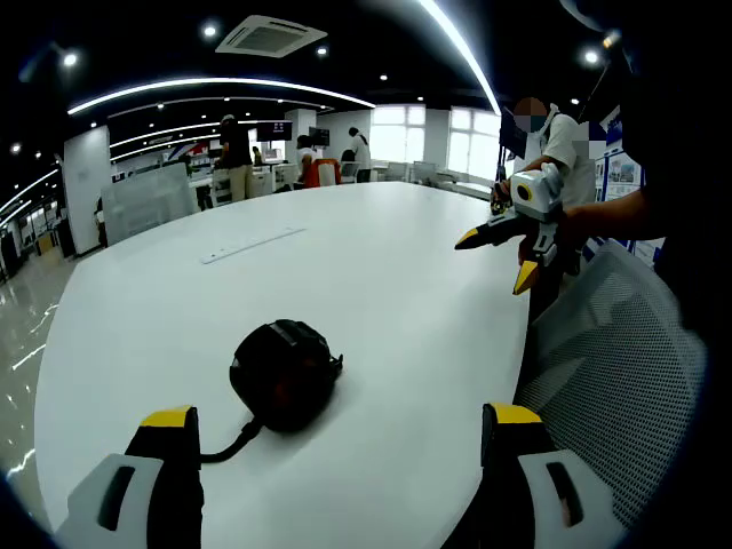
From where this photo was taken, how far away is point (x=402, y=416) (cm)? Roughly is fine. Leave out the unit.
20
From where this photo was taken, how far away is point (x=412, y=144) (cm)? Roughly is fine. Leave out the unit.
542
From where this photo was taken, how far away is point (x=420, y=133) (cm)? Roughly is fine. Leave out the unit.
513
From where this photo was taken, how far away is point (x=476, y=390) (cm)? Roughly is fine. Leave out the unit.
23
From where this photo was taken, how far away is point (x=216, y=304) (cm)? Roughly is fine. Leave out the unit.
34
